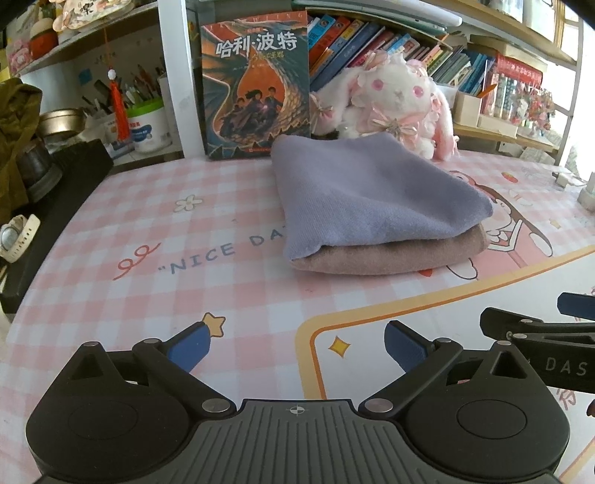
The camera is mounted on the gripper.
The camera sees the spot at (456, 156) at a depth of 43.4 cm.
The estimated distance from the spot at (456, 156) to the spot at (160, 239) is 50.0 cm.
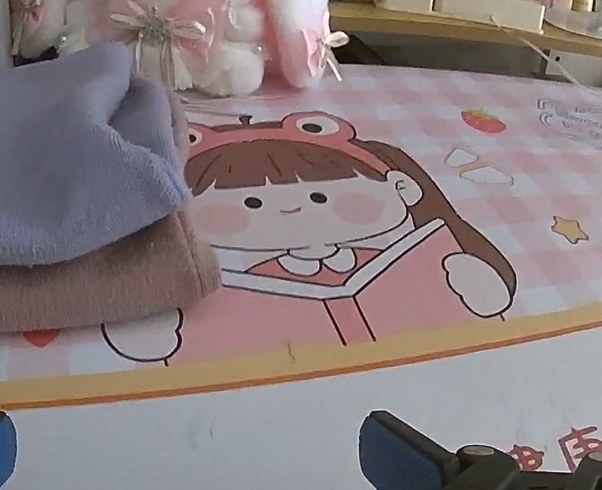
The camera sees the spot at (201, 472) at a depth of 17.9 cm.
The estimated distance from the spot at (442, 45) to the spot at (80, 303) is 46.7 cm.
